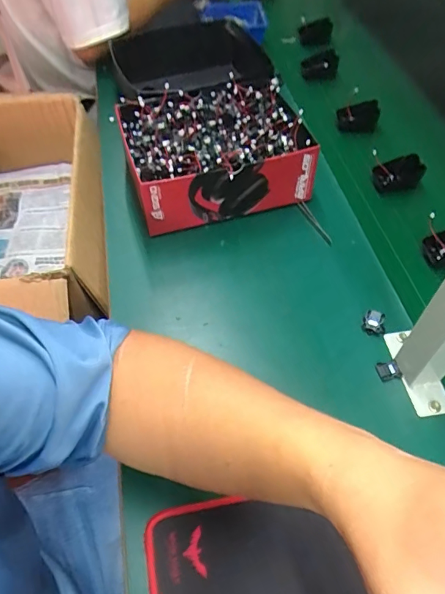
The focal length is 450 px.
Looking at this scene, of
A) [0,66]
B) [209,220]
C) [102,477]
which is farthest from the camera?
[0,66]

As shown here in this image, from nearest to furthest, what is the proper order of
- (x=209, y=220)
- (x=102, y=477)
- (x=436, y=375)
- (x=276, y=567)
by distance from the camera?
(x=276, y=567), (x=436, y=375), (x=102, y=477), (x=209, y=220)

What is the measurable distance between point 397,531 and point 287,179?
0.478m

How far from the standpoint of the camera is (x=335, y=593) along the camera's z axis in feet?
1.224

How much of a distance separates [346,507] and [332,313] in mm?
348

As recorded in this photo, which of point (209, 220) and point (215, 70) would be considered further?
point (215, 70)

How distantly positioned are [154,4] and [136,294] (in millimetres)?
581

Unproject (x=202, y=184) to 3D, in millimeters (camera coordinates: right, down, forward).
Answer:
(-25, -138, 553)

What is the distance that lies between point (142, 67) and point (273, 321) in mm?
579

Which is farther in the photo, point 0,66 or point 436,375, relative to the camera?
point 0,66

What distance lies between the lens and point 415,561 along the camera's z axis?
177 millimetres

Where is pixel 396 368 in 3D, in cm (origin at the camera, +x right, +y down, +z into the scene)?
(18.8, 7.8, 48.7)

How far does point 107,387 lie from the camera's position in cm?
31.2

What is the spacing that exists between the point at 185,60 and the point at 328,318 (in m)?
0.619

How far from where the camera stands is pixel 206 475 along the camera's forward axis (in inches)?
11.89

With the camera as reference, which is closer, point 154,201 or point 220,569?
point 220,569

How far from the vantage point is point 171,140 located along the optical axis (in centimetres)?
58.0

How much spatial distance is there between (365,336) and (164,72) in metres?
0.667

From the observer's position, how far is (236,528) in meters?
0.400

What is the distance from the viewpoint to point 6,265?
26.15 inches

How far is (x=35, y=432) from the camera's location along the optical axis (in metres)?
0.286

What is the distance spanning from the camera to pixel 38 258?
0.660 meters

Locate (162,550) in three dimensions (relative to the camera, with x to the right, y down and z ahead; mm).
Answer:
(-53, 222, 394)
